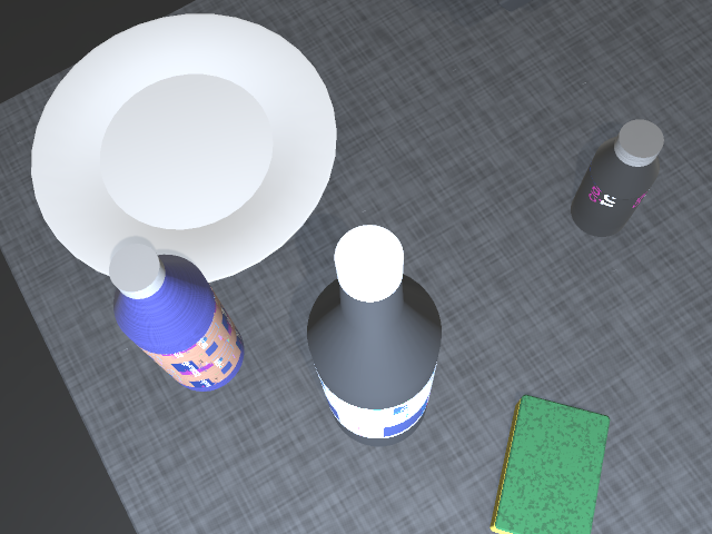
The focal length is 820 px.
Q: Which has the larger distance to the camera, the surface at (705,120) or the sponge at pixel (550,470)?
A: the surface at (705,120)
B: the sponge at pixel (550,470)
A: A
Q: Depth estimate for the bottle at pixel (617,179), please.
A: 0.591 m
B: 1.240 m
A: A
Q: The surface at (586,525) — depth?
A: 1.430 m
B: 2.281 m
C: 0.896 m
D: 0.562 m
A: D
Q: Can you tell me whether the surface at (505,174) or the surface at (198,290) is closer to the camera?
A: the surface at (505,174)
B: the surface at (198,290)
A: B
